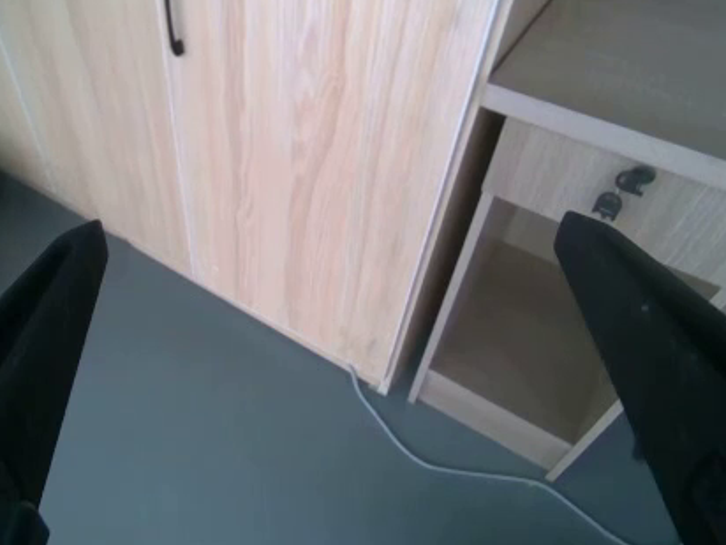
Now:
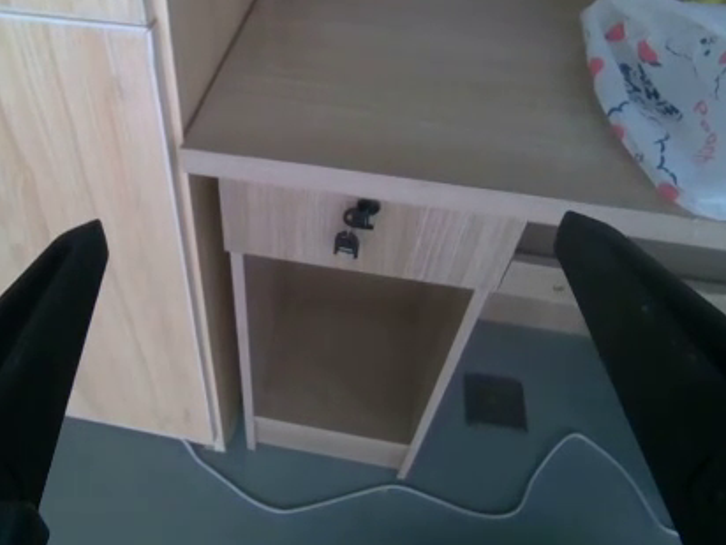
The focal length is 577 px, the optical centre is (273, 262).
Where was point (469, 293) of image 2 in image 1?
[714, 290]
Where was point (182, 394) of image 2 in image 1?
[377, 322]
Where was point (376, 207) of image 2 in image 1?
[651, 176]
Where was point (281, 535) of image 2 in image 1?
[420, 484]
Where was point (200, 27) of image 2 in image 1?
out of view
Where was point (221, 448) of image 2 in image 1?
[383, 391]
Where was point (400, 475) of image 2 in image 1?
[550, 476]
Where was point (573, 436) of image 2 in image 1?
out of view
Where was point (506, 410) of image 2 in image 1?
hidden
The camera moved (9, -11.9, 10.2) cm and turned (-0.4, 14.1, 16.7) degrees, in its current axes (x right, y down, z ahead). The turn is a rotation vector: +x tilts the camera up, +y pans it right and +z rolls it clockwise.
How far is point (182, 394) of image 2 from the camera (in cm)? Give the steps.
Match in image 1: (377, 322)
Lens distortion: small
With the camera's turn undone = (377, 322) rotated by (0.4, -14.1, -16.7) degrees = (248, 306)
Shift in y = 306 − 394 = -88 px
Pixels from centre = 306 − 262 = 44 px
Depth = (focal length × move down − pixels from centre × move ahead) / shift = (577 × (-11.9) − 44 × 10.2) / (-88) = (-6866.3 − 448.8) / (-88) = -7315.1 / (-88) = 83.1 cm
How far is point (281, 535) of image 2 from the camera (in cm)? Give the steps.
Match in image 1: (420, 484)
Lens distortion: small
With the camera's turn undone = (420, 484) rotated by (0.4, -14.1, -16.7) degrees = (331, 441)
Shift in y = 441 − 535 = -94 px
Pixels from centre = 441 − 262 = 179 px
Depth = (focal length × move down − pixels from centre × move ahead) / shift = (577 × (-11.9) − 179 × 10.2) / (-94) = (-6866.3 − 1825.8) / (-94) = -8692.1 / (-94) = 92.5 cm
